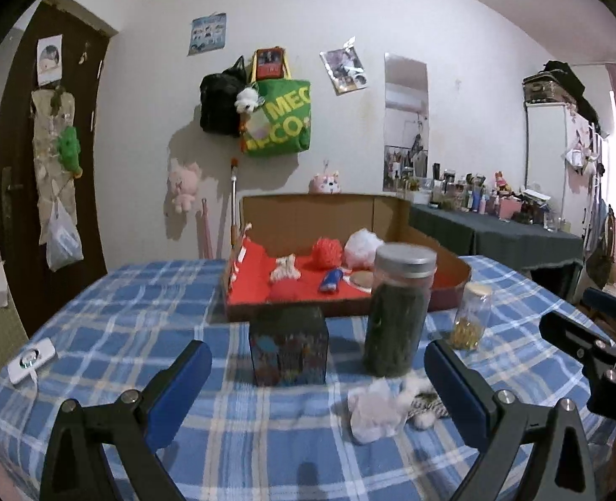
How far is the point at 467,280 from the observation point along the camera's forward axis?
33.6cm

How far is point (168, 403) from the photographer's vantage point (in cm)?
6.5

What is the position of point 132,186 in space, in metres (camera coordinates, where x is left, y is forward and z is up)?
(1.031, 1.230, 0.393)

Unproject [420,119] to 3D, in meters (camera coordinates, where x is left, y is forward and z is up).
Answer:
(-0.667, 1.316, 0.805)

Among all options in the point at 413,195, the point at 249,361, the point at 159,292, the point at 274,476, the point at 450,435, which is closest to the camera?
the point at 274,476

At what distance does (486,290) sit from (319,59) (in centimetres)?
144.0

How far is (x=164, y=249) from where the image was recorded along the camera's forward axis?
1368 millimetres

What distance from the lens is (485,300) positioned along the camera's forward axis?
24.1 cm

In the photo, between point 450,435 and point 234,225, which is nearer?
point 450,435

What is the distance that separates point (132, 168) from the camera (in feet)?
3.939

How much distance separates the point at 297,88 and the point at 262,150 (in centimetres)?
34.8

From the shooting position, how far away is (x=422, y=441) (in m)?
0.153

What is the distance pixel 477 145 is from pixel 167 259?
84.44 inches

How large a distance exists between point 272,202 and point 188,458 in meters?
0.475

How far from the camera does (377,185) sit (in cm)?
141.6

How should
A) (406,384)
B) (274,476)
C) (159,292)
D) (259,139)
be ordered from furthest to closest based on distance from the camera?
(259,139) → (159,292) → (406,384) → (274,476)

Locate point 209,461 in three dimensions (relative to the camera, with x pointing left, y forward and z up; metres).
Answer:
(0.077, 0.136, -0.157)

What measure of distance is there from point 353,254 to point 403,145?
1165 millimetres

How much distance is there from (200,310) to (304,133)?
100.3 cm

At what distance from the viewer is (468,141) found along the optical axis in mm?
1382

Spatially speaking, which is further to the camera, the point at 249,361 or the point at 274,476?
the point at 249,361

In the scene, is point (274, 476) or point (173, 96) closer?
point (274, 476)

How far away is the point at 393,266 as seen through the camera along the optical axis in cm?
20.5
